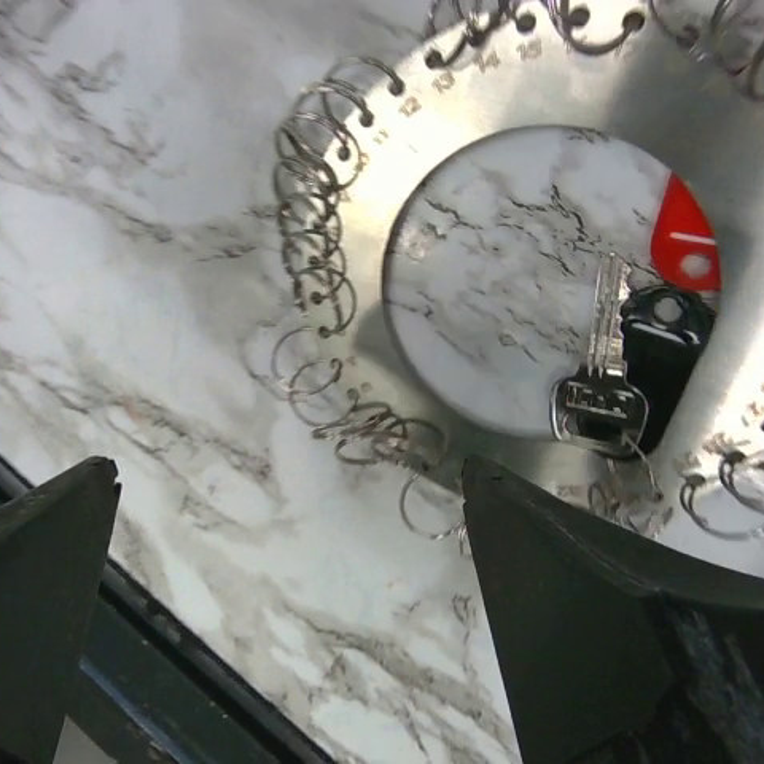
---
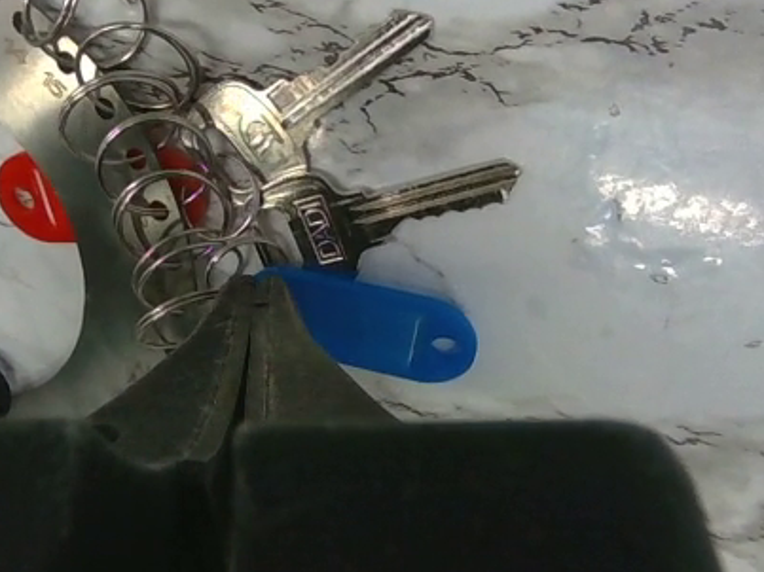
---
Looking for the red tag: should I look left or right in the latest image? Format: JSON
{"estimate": "left"}
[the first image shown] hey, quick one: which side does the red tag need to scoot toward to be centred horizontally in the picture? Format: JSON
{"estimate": "left"}
